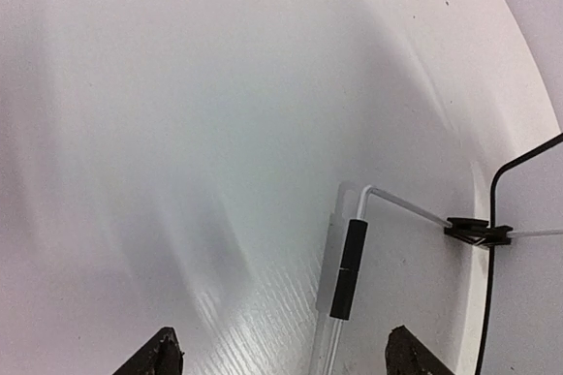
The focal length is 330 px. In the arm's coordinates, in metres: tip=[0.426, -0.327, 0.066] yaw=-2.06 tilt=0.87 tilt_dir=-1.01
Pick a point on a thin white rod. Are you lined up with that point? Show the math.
Thin white rod: pixel (533, 233)
Where the gripper would land if lowered straight down: (224, 317)
Error right in the picture ~ 0.177 m
Error up in the picture ~ 0.036 m
Picture right, in the arm's axes = (cos(yaw), sin(yaw)) = (cos(-2.06), sin(-2.06)) = (-0.470, -0.883)
Picture up, in the arm's axes = (-sin(yaw), cos(yaw)) = (0.883, -0.470)
Move = error right * picture right + error up * picture up = 0.177 * (-0.470, -0.883) + 0.036 * (0.883, -0.470) = (-0.051, -0.173) m
Target = tip + move = (0.426, -0.327) + (-0.051, -0.173) = (0.375, -0.500) m
Length of the move = sqrt((-0.051)**2 + (-0.173)**2) = 0.180 m
Lined up (within 0.02 m)? 0.180 >= 0.02, so no
